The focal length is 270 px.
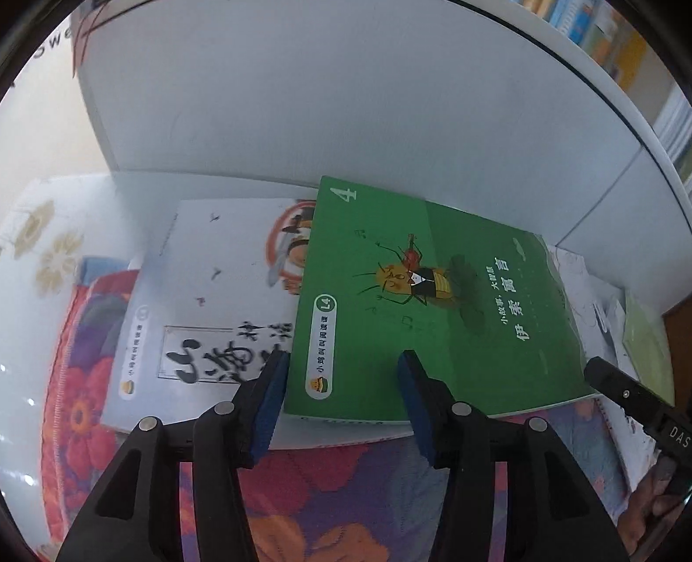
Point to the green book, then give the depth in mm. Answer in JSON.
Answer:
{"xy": [432, 311], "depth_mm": 145}

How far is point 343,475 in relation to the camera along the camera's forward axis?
98 mm

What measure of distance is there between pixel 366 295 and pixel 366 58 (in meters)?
0.143

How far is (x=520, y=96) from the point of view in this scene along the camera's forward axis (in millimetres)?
119

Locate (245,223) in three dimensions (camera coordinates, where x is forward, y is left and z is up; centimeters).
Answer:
(17.1, 6.8, 3.9)

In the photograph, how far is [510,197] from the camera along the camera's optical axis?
0.643 feet

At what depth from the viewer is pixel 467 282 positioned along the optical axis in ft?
0.532

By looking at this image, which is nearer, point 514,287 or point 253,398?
point 253,398

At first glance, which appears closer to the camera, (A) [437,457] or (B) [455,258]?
(A) [437,457]

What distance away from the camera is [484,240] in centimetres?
19.2

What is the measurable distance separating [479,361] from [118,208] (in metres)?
0.298

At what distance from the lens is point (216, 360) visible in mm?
115

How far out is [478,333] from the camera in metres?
0.142

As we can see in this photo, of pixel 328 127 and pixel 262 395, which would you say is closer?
pixel 262 395

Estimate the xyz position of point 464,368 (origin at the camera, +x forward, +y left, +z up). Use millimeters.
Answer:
(127, -63, -46)

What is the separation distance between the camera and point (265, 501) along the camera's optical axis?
0.279 ft

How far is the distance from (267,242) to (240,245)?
0.70 inches

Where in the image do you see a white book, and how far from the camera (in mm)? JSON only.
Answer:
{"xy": [204, 311], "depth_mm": 129}

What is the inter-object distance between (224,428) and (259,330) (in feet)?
0.224
